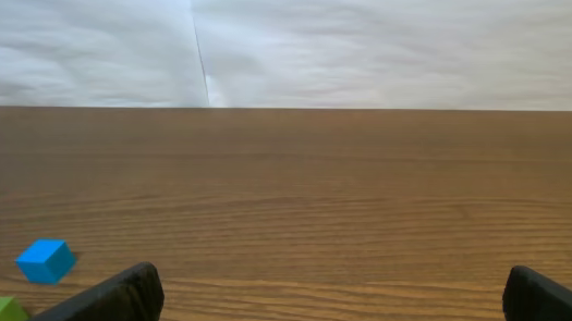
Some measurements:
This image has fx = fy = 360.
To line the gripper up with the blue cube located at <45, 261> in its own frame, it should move 0.245m to the left and 0.134m down.
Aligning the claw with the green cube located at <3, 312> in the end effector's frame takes 0.240m to the left and 0.138m down.
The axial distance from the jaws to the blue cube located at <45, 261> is 0.150m.
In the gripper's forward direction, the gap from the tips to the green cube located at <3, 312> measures 0.102m.
